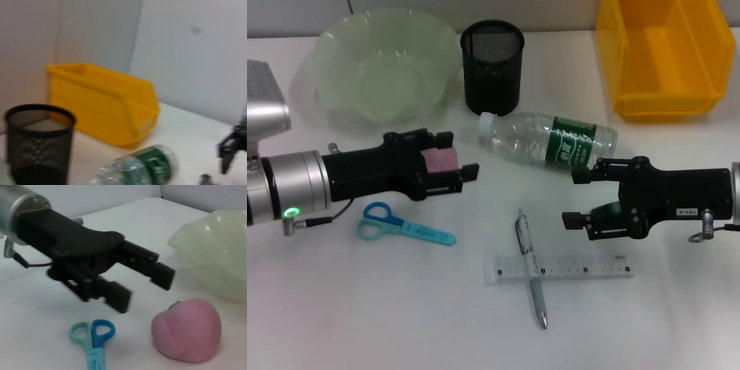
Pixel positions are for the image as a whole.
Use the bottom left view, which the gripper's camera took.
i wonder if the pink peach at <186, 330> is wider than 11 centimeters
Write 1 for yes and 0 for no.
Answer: 0
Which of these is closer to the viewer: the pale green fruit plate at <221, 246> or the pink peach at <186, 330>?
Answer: The pink peach.
